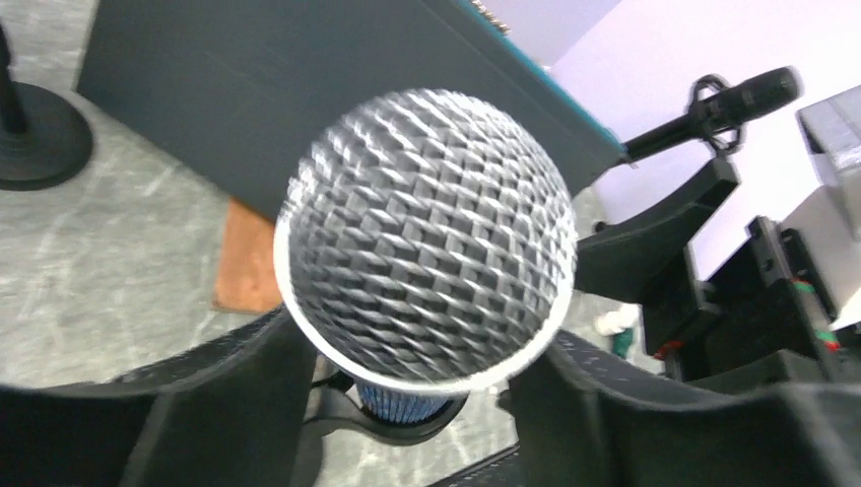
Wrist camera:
the wooden board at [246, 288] depth along approach from the fingertips: 169 mm
fingertips → the silver microphone: 61 mm
sideways alignment to the wooden board: left by 185 mm
